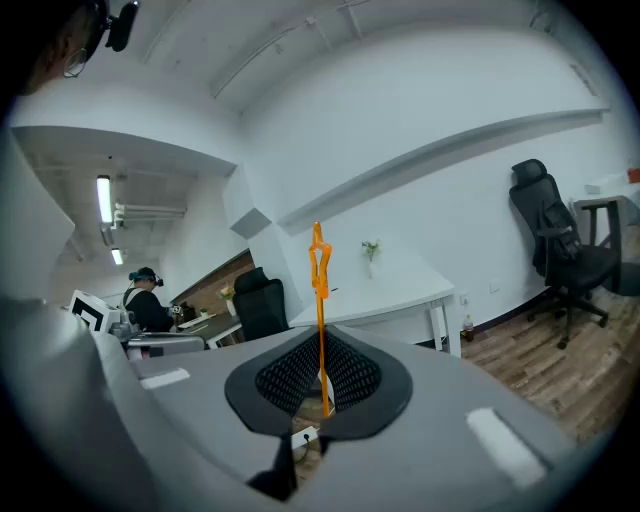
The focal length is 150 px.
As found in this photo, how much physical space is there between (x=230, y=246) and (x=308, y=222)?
3.537 feet

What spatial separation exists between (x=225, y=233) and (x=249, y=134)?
1.227 meters

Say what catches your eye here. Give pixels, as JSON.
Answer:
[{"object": "thin orange plastic star stick", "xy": [321, 295]}]

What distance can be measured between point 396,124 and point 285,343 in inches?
51.99

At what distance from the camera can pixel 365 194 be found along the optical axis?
110.1 centimetres

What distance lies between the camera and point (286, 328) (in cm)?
114.2

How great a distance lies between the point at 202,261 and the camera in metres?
2.077

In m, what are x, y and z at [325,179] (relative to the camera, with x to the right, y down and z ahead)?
(0.031, -0.549, 1.063)

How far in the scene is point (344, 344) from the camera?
74 mm

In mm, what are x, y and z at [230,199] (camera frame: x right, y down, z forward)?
(-875, -515, 1283)

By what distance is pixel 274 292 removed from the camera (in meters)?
1.193

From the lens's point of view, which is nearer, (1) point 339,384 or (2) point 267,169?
(1) point 339,384

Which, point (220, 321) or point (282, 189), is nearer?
point (282, 189)

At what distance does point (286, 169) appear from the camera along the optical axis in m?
1.201

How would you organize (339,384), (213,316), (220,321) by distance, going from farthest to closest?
(213,316) → (220,321) → (339,384)

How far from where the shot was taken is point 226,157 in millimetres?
1146

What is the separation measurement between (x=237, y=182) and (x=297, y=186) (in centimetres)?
59.8

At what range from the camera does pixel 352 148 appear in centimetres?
95.6
